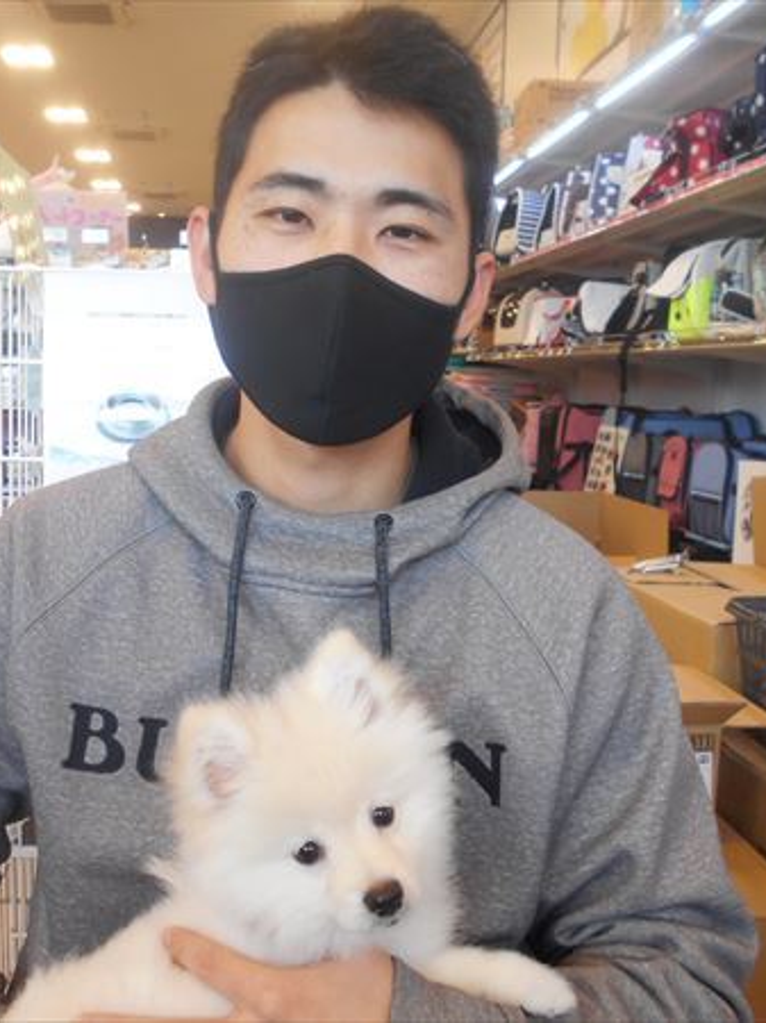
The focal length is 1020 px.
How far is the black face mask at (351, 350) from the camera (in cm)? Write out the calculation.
Edge pixels: (210, 310), (463, 310)
Real size ≈ 13.9 cm
Size in pixels = 463 − 210 = 253 px
Depth = focal length × real size / size in pixels = 1020 × 13.9 / 253 = 56.0 cm
